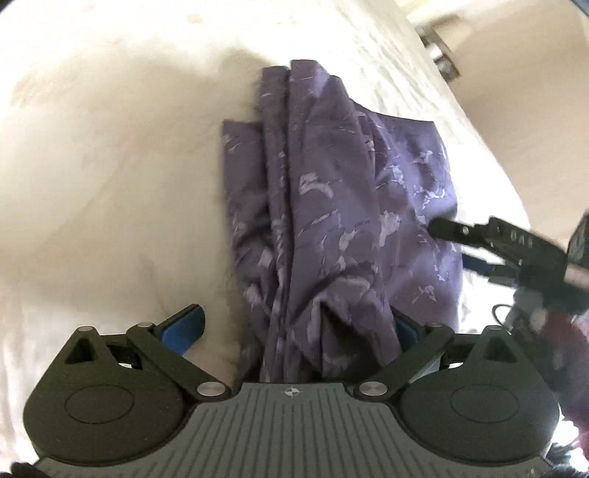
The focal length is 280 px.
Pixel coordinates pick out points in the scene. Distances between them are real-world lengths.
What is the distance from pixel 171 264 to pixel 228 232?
42 millimetres

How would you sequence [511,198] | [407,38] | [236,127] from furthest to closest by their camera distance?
[407,38], [511,198], [236,127]

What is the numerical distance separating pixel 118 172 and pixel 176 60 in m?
0.11

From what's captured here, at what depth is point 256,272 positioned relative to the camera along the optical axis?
15.0 cm

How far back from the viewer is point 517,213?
1.603 ft

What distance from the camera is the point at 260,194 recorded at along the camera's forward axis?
164 mm

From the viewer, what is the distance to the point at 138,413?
4.7 centimetres

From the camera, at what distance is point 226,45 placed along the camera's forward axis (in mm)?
204

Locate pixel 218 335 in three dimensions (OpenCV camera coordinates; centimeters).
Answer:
(-4.3, 5.0, 14.8)

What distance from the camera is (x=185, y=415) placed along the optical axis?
2.02 inches

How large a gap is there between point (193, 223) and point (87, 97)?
0.12 meters

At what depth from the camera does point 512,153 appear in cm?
108.9

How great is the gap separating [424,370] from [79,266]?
16.0 cm

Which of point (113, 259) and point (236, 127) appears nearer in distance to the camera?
point (113, 259)

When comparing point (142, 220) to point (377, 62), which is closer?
point (142, 220)

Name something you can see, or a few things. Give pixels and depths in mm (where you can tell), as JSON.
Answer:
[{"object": "white embroidered bedspread", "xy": [110, 166], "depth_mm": 132}, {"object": "purple marbled garment", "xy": [331, 228]}, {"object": "dark fixture", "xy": [444, 61], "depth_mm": 1105}]

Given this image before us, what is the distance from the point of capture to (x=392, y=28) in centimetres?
61.9

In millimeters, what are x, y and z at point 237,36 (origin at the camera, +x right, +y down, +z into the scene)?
(-57, -220, 217)
